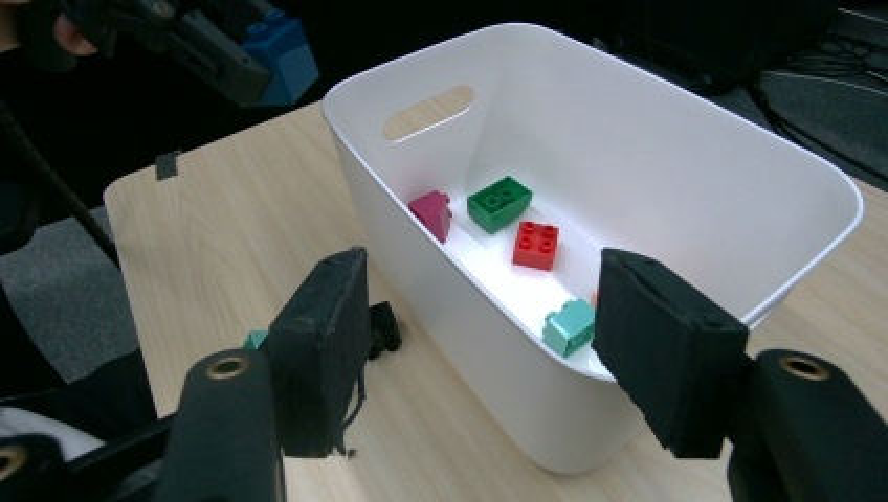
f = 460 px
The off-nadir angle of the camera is 41 degrees.
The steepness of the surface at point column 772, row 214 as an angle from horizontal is 84 degrees.
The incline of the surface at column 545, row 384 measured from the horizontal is 87 degrees.
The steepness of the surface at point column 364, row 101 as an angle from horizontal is 87 degrees.
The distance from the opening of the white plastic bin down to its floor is 5.6 inches.
